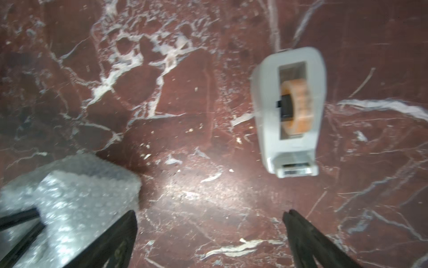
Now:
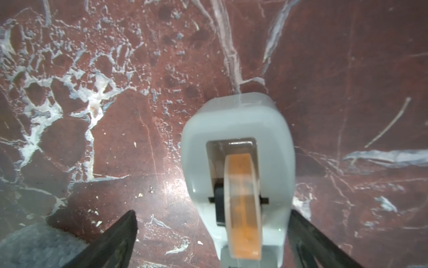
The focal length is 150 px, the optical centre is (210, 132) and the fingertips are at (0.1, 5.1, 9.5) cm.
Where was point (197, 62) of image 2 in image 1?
[252, 35]
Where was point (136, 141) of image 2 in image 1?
[197, 86]
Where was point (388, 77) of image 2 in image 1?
[362, 55]
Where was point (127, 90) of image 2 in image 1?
[199, 49]
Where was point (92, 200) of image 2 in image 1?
[146, 135]
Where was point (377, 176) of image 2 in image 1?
[356, 116]
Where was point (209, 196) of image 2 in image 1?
[278, 100]
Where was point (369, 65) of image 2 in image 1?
[353, 47]
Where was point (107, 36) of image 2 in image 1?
[193, 11]
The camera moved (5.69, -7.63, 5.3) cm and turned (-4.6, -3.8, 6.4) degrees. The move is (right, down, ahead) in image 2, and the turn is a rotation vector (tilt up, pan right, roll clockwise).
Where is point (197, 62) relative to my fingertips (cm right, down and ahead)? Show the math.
Match in image 1: (252, 35)
Lens distortion: small
Without the rotation = (252, 35) rotated by (4.6, 3.8, -6.4) degrees = (253, 10)
Shift in x = 253 - 197 = 56 px
Pixels from centre = 253 - 210 = 43 px
Depth = (focal length * move right - pixels from centre * move ahead) / shift = (150 * 5.69 - 43 * 5.3) / 56 = (853.5 - 227.9) / 56 = 625.6 / 56 = 11.2 cm
Right of the camera ~ -1.0 cm
Down from the camera ~ -4.8 cm
Offset = (right, down, depth) - fingertips = (-1.0, -4.8, 11.2) - (0.1, 5.1, 9.5) = (-1.1, -9.9, 1.7) cm
If I closed now, would that point be between the fingertips? no
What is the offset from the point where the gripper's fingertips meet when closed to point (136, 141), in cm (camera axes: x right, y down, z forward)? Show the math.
Match in image 1: (197, 86)
Lens distortion: small, but non-square pixels can throw off triangulation
Depth by eye ~ 13.7 cm
Right of the camera = (x - centre x) * depth / focal length = (136 - 210) * 13.7 / 150 = -6.8 cm
Down from the camera = (y - centre y) * depth / focal length = (141 - 132) * 13.7 / 150 = 0.8 cm
Offset = (right, down, depth) - fingertips = (-6.8, 0.8, 13.7) - (0.1, 5.1, 9.5) = (-6.9, -4.3, 4.2) cm
If I closed now, would that point be between the fingertips? no
